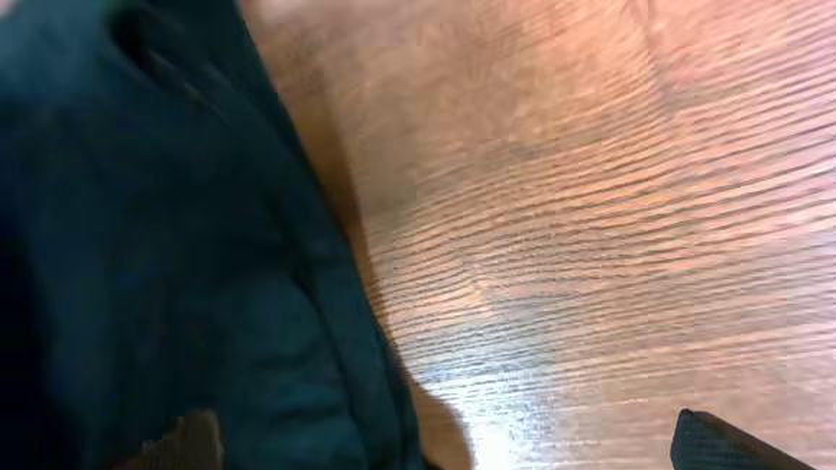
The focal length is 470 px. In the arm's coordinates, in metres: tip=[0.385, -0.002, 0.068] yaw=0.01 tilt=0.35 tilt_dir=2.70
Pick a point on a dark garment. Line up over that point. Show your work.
Dark garment: at (188, 289)
Spot straight below the gripper: (529, 298)
Offset right in the picture ≈ -0.149 m
Offset up in the picture ≈ -0.012 m
Picture right, in the arm's axes = (cos(yaw), sin(yaw)) = (cos(0.01), sin(0.01)) = (1.000, 0.010)
Picture up, in the arm's axes = (-sin(yaw), cos(yaw)) = (-0.010, 1.000)
Move = offset right · picture right + offset up · picture up = -0.149 · (1.000, 0.010) + (-0.012) · (-0.010, 1.000) = (-0.149, -0.013) m
Goal = tip + move = (0.385, -0.002) + (-0.149, -0.013) = (0.236, -0.015) m
Length of the move = √((-0.149)² + (-0.013)²) = 0.150 m
Lined up to begin with (within 0.02 m)? 0.150 ≥ 0.02, so no
